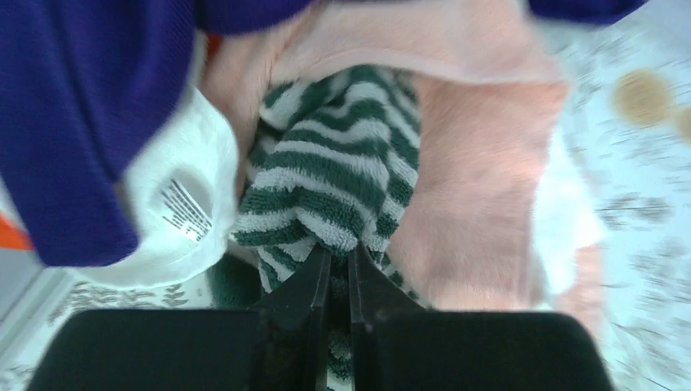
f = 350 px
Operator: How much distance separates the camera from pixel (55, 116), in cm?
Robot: Close to 12.1 cm.
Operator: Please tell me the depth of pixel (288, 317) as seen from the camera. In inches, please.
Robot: Estimated at 2.8 in.
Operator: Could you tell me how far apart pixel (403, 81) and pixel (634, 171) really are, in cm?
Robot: It comes to 19.0 cm.
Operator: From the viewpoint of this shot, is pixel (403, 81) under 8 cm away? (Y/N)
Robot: N
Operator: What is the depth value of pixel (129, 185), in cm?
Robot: Roughly 14.9 cm from the viewpoint.
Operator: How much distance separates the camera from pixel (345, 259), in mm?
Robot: That's 121 mm.
